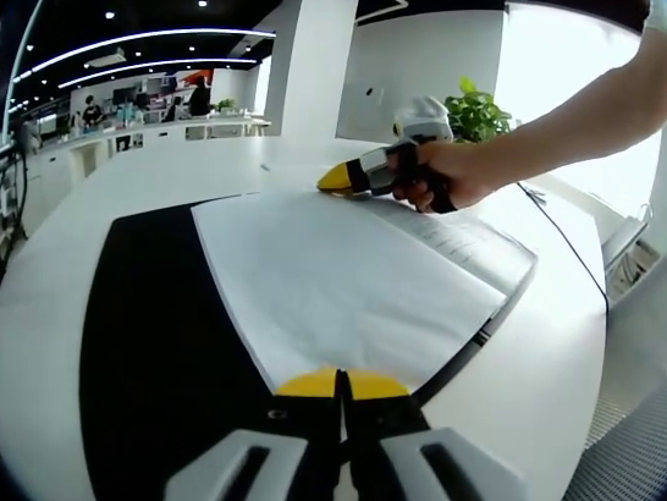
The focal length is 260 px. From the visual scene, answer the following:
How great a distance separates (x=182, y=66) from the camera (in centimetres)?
455.3

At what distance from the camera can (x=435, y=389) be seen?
11.9 centimetres

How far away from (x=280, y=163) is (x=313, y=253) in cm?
39.0

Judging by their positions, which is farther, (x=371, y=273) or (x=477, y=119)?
(x=477, y=119)

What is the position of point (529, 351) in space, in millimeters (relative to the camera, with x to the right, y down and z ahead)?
(147, 76, 141)

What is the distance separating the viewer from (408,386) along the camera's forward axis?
4.62 inches

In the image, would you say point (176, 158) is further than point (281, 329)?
Yes

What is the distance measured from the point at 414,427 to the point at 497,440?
0.082 meters

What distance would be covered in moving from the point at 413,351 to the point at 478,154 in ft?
0.730

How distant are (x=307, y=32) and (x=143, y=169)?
8.985ft

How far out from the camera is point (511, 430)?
89mm

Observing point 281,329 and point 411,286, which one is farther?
point 411,286

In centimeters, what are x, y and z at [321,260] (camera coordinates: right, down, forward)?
(-1.0, 0.8, 21.1)

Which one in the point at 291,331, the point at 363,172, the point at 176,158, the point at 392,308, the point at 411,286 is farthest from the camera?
the point at 176,158

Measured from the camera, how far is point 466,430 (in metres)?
0.095

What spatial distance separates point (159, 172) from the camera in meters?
0.425

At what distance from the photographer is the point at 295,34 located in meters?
2.034

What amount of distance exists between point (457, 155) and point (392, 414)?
0.270m

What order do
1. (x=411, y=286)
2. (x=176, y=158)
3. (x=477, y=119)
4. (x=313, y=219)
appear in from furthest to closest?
(x=477, y=119)
(x=176, y=158)
(x=313, y=219)
(x=411, y=286)

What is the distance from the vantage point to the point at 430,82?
2.401 metres

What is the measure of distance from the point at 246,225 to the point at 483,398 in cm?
25.1

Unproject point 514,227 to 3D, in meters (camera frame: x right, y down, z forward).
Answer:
(0.333, -0.042, 0.388)

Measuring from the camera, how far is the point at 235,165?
0.490 m
